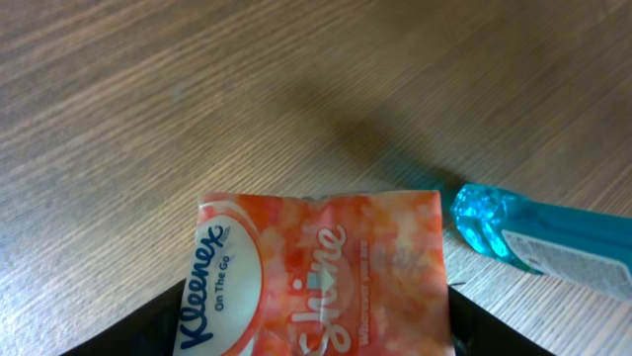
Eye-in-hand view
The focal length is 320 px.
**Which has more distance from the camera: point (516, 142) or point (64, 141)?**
Point (516, 142) is further.

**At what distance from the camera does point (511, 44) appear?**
About 22.2 cm from the camera.

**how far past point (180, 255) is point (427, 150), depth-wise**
Point (427, 150) is farther by 4.3 cm.

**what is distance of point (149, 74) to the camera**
15.3 cm.

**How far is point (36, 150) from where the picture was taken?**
Maybe 14.1 cm.

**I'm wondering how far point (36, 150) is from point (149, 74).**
The distance is about 5.9 cm.

